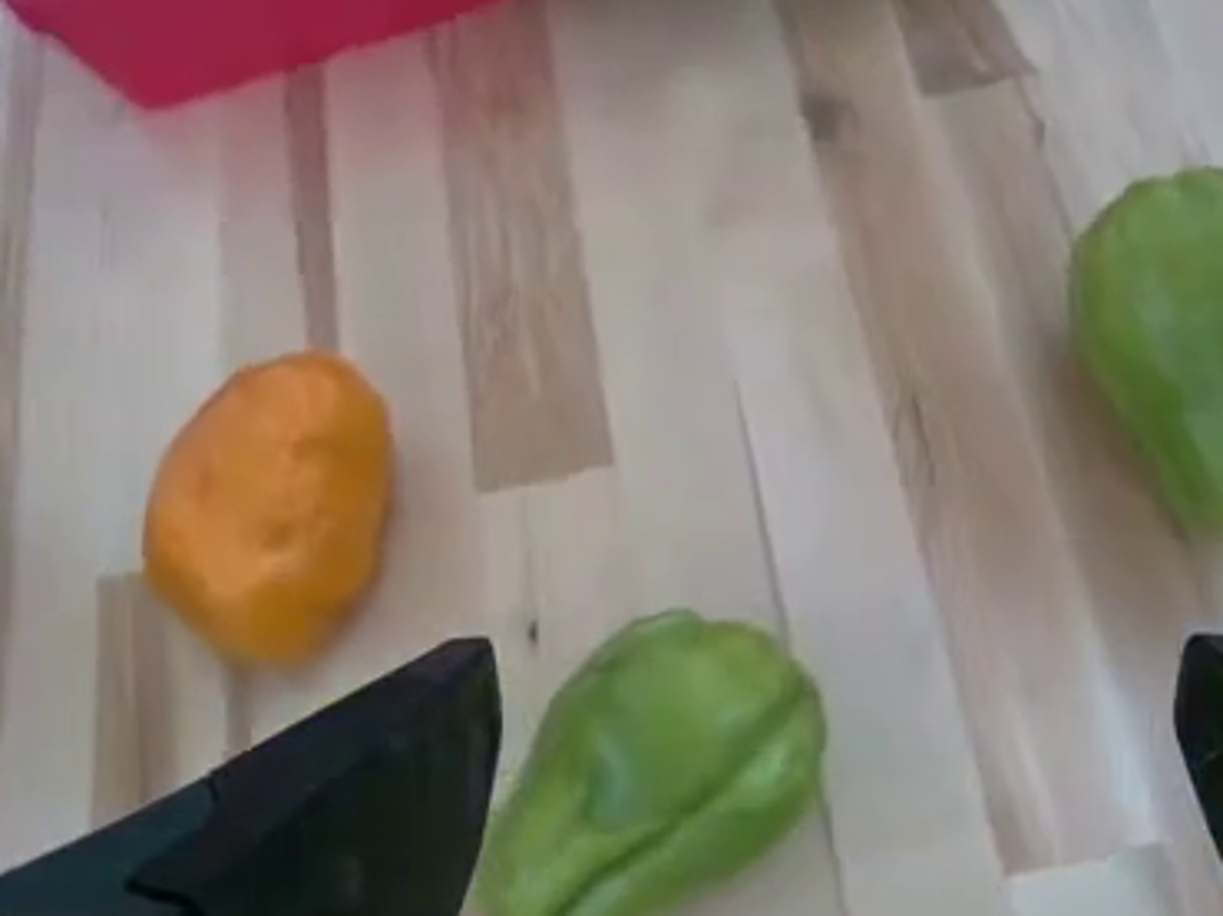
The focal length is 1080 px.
Which side should I shove the orange fruit located at (269, 500) from, left or right, so it slides out of the frame across the closer side edge?
A) right B) left
A)
Sweeping your eyes across the image from left to right, which do you reach first, the green squash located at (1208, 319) or the orange fruit located at (269, 500)?
A) the orange fruit B) the green squash
A)
To tow the green squash further from the centre of the photo, which side of it should the rope be tied to, right or left?
A) left B) right
B)
If this picture were rotated 90 degrees counterclockwise, which of the orange fruit located at (269, 500) or the green squash would be further left?
A) the orange fruit B) the green squash
B)
